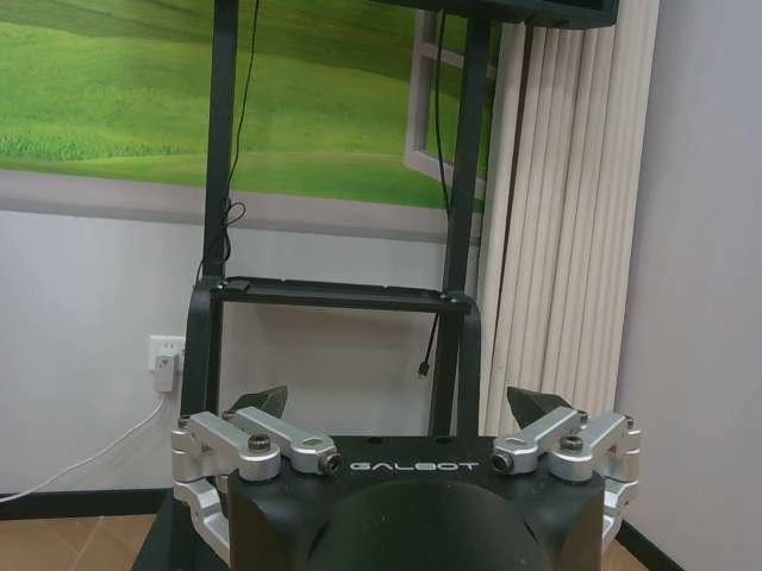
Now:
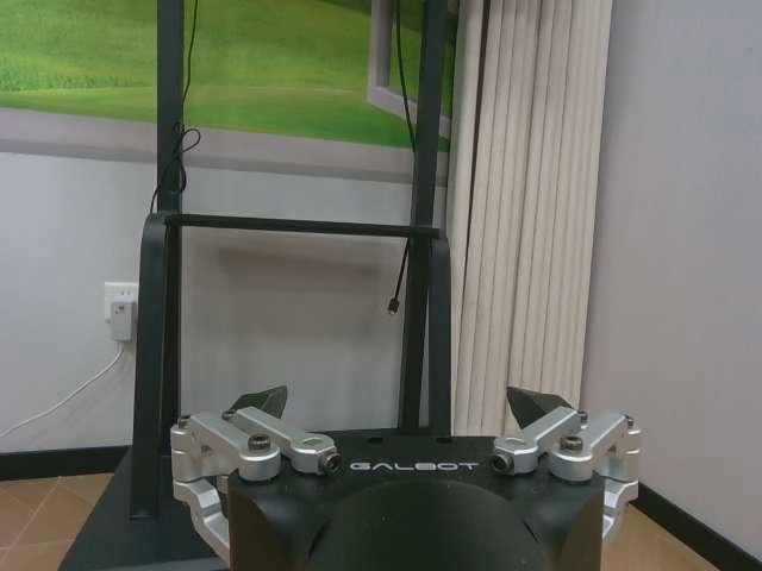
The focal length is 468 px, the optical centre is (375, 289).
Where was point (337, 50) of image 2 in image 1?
[377, 116]
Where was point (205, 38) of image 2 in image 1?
[252, 108]
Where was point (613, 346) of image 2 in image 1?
[644, 412]
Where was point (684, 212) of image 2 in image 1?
[720, 287]
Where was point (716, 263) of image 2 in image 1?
[753, 344]
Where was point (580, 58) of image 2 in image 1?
[617, 126]
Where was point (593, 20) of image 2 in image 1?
[631, 89]
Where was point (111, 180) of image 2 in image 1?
[161, 240]
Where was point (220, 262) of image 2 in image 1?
[259, 317]
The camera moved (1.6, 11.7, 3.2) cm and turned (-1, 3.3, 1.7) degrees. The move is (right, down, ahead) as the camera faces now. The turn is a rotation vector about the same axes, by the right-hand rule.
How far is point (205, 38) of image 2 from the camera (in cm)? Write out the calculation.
Same point in image 1: (252, 108)
Lens distortion: small
Corrected for the turn = (252, 108) rotated by (1, -3.3, -1.7) degrees = (216, 100)
Shift in y = 100 - 38 = 62 px
Pixels from centre = 100 - 289 = -189 px
Depth = (focal length · move down - pixels from centre · move ahead) / shift = (468 · 11.7 - (-189) · 3.2) / 62 = (5475.6 - (-604.8)) / 62 = 6080.4 / 62 = 98.1 cm
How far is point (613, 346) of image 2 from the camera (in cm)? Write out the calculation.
Same point in image 1: (644, 412)
Lens distortion: small
Corrected for the turn = (644, 412) rotated by (1, -3.3, -1.7) degrees = (611, 392)
Shift in y = 392 - 346 = 46 px
Pixels from centre = 392 - 289 = 103 px
Depth = (focal length · move down - pixels from centre · move ahead) / shift = (468 · 11.7 - 103 · 3.2) / 46 = (5475.6 - 329.6) / 46 = 5146 / 46 = 111.9 cm
